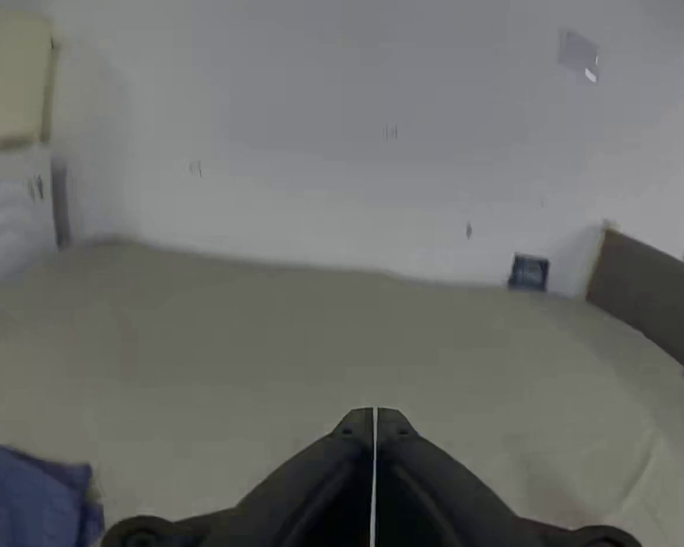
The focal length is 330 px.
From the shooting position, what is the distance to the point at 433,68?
91.7cm

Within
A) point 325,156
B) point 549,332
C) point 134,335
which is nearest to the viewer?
point 134,335

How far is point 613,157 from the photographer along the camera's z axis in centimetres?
99.6

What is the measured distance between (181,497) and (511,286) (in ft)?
4.104

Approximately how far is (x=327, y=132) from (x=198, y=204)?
1.651ft

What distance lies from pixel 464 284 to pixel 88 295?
1.172 meters

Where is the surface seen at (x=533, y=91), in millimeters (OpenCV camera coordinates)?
(663, -656, 927)

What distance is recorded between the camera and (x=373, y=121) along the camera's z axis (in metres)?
0.986

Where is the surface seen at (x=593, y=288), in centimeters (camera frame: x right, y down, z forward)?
(99.1, 6.0, 106.4)

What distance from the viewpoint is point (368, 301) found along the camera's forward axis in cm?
90.7

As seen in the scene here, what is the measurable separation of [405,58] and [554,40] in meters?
0.596

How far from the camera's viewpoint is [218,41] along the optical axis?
0.876m

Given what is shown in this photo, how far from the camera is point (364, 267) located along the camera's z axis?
3.803ft

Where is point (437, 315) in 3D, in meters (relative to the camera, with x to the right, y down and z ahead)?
(0.260, 0.115, 0.871)

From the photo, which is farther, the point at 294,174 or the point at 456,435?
the point at 294,174

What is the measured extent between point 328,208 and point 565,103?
3.180ft

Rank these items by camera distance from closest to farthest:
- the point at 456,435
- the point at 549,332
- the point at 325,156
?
the point at 456,435
the point at 549,332
the point at 325,156

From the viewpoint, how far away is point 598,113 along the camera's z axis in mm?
936

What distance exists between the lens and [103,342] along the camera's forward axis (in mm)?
545

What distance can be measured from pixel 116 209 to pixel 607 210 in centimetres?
197.1

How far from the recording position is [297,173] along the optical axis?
1045 mm

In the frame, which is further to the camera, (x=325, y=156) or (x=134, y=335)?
(x=325, y=156)
